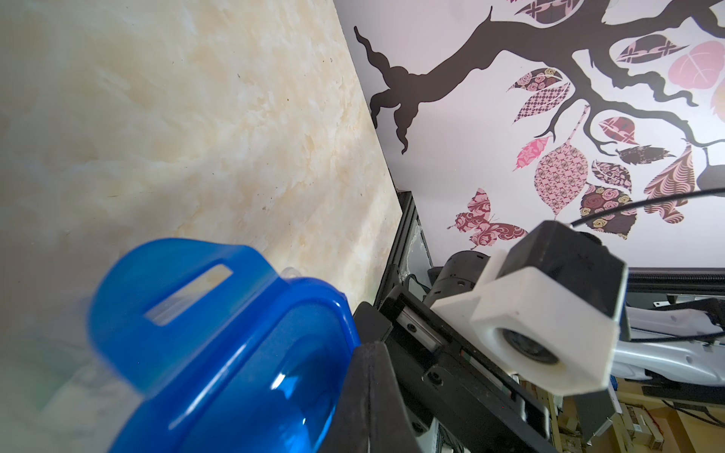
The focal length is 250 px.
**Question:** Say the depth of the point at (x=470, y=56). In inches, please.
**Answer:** 18 in

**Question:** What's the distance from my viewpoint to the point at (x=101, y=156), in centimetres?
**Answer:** 15 cm

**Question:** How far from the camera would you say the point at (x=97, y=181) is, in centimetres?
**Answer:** 15 cm

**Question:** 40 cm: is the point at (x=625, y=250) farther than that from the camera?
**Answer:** Yes

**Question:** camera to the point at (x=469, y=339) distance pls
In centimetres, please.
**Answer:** 15 cm

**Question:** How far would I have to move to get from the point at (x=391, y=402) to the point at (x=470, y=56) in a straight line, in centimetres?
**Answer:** 54 cm

